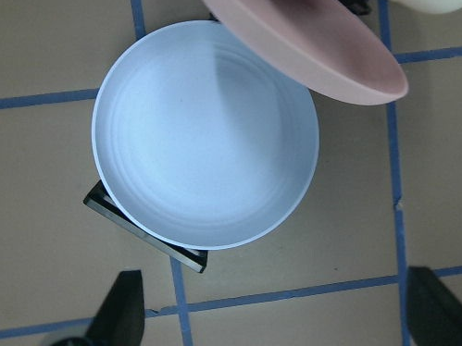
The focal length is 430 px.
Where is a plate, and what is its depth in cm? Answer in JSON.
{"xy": [205, 137], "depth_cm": 40.8}
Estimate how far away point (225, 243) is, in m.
0.374
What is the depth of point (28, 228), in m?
0.435
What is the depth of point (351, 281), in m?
0.470
